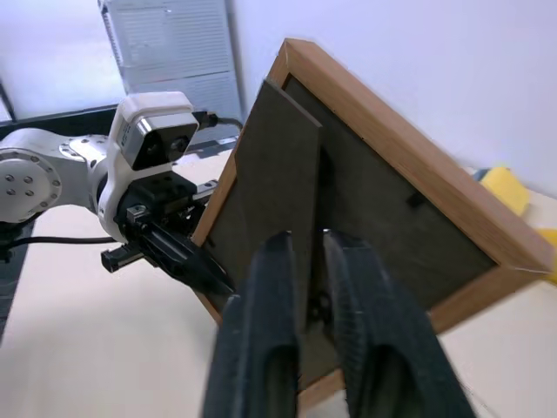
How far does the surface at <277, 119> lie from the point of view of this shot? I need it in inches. 5in
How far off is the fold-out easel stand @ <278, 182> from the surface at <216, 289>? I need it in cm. 9cm
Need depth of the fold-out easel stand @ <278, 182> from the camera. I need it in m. 0.13m
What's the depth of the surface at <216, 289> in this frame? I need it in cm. 19cm
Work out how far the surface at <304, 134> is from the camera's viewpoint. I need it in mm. 118mm
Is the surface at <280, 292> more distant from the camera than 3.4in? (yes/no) no
